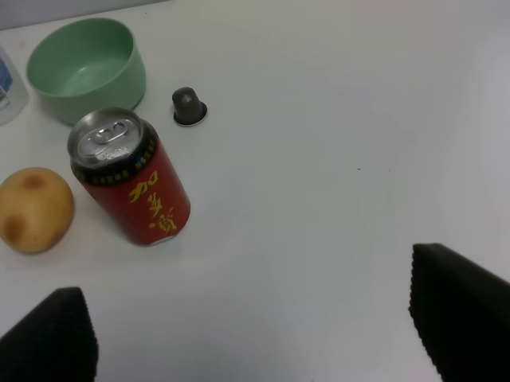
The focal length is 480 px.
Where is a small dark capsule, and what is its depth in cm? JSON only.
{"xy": [190, 106], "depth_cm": 48.9}
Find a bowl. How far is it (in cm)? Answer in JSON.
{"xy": [86, 71], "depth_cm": 56.1}
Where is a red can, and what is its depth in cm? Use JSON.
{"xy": [134, 179], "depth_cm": 34.5}
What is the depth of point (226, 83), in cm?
53.0
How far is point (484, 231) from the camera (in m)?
0.387
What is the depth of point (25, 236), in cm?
41.0
